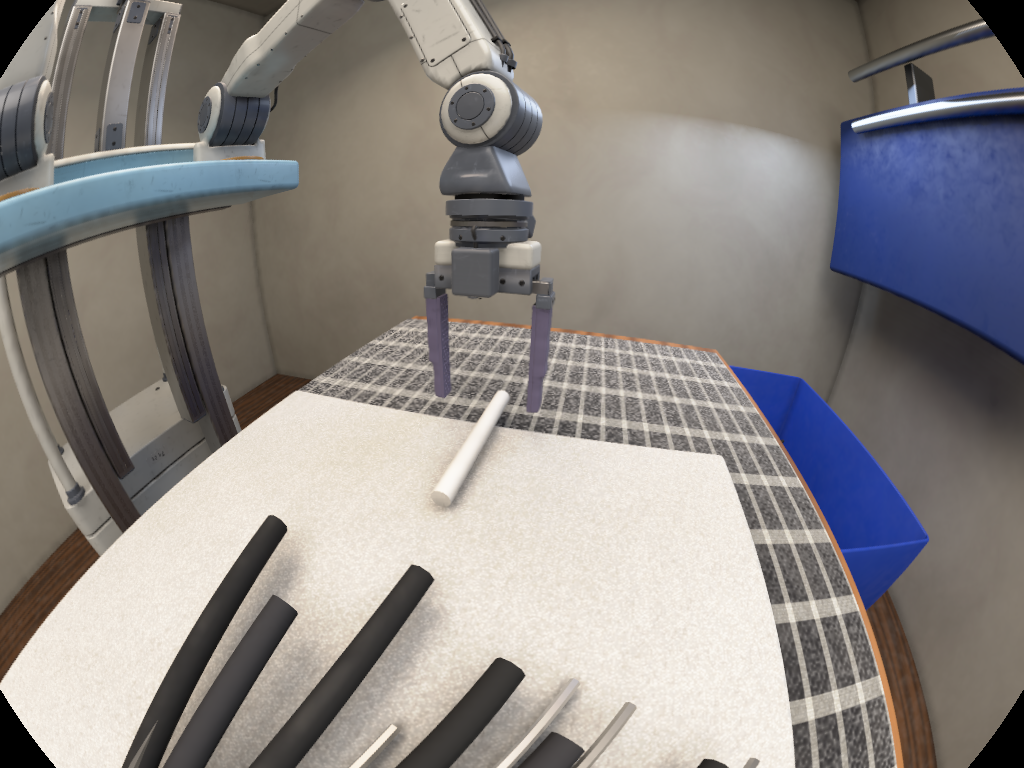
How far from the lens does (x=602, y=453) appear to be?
0.313 metres

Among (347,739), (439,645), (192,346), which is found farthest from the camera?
(192,346)

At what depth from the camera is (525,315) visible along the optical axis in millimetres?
1595

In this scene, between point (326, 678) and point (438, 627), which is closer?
point (326, 678)

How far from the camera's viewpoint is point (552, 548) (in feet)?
0.719

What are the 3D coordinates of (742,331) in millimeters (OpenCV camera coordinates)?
(1038, -236, 1378)

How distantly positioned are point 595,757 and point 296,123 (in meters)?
2.364

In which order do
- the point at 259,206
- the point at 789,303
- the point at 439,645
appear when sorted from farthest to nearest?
1. the point at 259,206
2. the point at 789,303
3. the point at 439,645

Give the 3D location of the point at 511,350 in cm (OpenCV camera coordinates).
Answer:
(-0.1, -5.3, 56.6)

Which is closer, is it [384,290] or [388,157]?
[388,157]

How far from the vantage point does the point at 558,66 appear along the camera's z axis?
106.2 cm

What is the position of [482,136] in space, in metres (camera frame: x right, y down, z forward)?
(-0.021, -0.174, 0.211)

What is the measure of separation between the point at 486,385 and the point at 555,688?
36.0 cm

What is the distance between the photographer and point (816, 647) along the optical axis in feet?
0.425

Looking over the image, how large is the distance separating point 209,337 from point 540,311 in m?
2.182

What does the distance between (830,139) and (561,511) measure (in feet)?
6.239

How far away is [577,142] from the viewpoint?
1.208 meters

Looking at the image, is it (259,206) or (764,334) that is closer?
(764,334)

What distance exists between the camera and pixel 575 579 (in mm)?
197

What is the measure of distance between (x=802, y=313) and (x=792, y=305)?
0.240 ft

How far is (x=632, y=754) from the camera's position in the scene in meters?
0.096

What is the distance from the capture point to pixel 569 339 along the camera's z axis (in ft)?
2.040

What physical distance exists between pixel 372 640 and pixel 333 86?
85.19 inches
